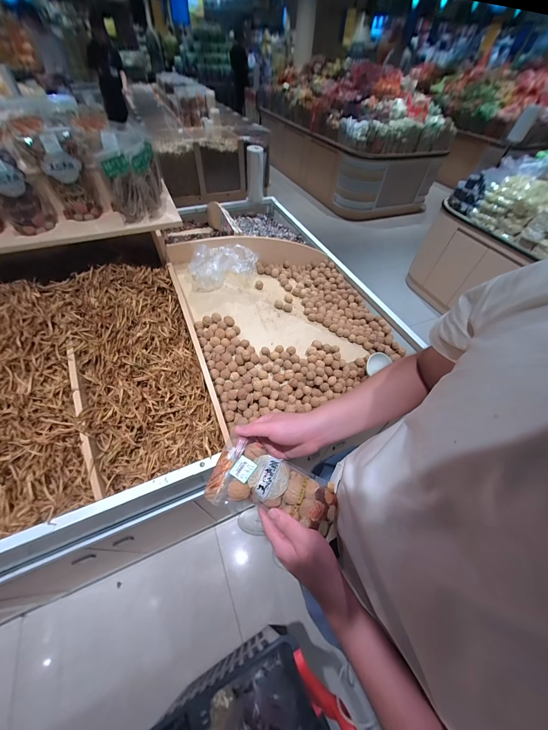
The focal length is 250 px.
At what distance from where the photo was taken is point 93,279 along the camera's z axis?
2.342 ft

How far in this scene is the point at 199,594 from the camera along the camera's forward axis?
1095 mm

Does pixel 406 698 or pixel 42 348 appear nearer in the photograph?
pixel 406 698

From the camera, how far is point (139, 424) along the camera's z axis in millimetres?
613

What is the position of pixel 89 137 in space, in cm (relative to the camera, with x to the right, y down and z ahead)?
(-42.4, -52.3, 58.6)

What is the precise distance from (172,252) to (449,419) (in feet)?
3.127

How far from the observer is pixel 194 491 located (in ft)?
2.513

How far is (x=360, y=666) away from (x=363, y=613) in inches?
1.76

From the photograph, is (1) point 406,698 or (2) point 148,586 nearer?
(1) point 406,698

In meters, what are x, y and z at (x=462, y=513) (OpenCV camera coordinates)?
(0.171, 0.134, 0.230)

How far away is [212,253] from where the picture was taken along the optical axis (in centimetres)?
92.5

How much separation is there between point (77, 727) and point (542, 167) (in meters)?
3.757

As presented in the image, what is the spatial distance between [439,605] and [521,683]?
5.9cm

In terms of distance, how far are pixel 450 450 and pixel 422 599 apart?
136 mm

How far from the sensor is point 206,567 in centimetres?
114.4

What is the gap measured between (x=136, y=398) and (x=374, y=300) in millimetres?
910

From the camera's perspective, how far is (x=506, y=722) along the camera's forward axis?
162 millimetres

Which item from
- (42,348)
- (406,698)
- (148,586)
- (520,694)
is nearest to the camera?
(520,694)

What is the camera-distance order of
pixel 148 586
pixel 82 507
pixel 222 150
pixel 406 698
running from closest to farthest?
pixel 406 698 < pixel 82 507 < pixel 148 586 < pixel 222 150

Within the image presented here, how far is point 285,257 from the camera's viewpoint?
110.9 centimetres

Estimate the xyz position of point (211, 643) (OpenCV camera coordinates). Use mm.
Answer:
(-248, 1112, 1017)

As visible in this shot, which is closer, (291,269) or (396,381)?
(396,381)

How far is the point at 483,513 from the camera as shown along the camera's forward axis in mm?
215
